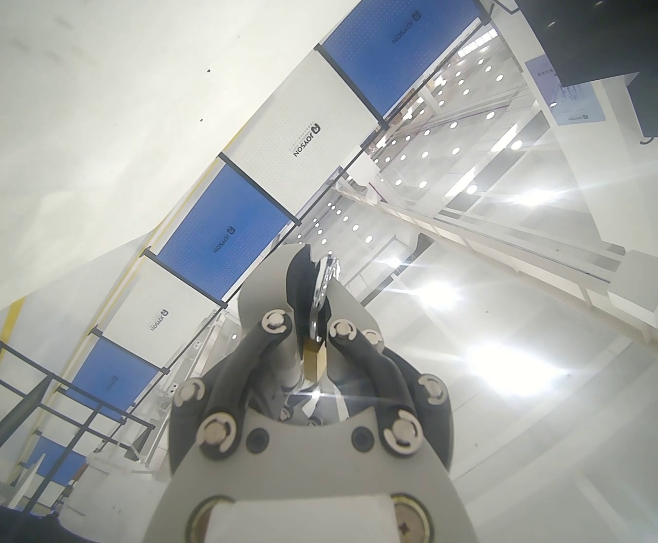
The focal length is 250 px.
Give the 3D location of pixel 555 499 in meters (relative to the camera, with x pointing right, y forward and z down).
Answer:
(4.805, 4.278, 4.629)

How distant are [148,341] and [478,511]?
25.375ft

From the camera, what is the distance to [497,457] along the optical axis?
5341 millimetres

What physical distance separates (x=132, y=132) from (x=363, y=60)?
303.9 centimetres

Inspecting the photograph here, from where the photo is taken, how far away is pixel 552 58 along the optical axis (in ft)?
5.510

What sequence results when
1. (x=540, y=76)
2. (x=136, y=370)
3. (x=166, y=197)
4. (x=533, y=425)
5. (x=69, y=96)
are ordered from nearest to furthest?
(x=69, y=96) < (x=166, y=197) < (x=540, y=76) < (x=136, y=370) < (x=533, y=425)

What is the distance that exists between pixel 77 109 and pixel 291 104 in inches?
113.09

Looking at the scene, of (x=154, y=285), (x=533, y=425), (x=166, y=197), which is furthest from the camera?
(x=533, y=425)

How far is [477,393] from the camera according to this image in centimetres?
601.3

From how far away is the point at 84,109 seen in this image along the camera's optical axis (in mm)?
124

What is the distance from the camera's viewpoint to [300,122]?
100.17 inches

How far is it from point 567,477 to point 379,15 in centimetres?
830.4

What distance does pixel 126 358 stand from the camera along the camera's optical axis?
12.312 ft

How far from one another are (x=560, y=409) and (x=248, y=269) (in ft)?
23.119

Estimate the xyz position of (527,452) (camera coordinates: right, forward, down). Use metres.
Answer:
(4.631, 4.998, 4.017)

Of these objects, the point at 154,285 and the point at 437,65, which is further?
the point at 154,285

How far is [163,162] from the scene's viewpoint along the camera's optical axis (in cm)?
27.2

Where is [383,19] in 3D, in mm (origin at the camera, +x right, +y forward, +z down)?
(631, 2243, -2477)

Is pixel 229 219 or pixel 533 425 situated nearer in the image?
pixel 229 219

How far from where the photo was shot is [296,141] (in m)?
2.611

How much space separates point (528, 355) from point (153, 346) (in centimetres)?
782.2

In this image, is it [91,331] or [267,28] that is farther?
[91,331]

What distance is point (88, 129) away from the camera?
139 mm
